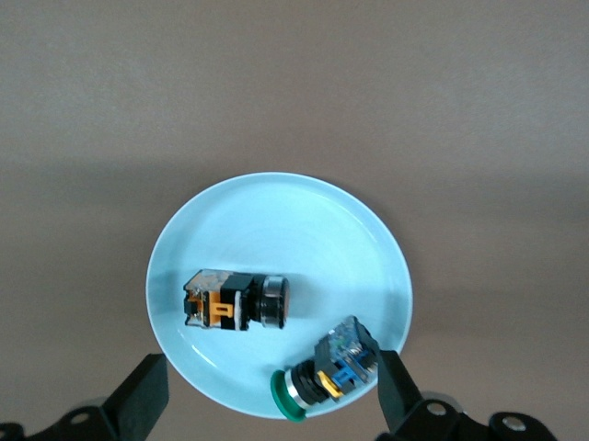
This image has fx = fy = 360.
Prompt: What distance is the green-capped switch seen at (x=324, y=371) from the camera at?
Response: Its depth is about 23.8 centimetres.

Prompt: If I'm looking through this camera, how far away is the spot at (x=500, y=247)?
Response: Looks like 24.6 centimetres.

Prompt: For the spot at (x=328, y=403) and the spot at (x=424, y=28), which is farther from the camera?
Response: I'd go with the spot at (x=328, y=403).

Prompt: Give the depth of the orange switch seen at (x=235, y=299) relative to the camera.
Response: 22.8 centimetres.

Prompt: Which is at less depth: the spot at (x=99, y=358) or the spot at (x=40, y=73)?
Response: the spot at (x=40, y=73)

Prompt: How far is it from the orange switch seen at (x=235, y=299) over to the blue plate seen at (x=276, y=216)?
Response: That's roughly 6.4 centimetres.

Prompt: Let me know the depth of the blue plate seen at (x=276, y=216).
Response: The depth is 25.0 centimetres.

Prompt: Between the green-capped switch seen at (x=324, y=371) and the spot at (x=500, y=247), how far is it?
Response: Looks like 14.8 centimetres.

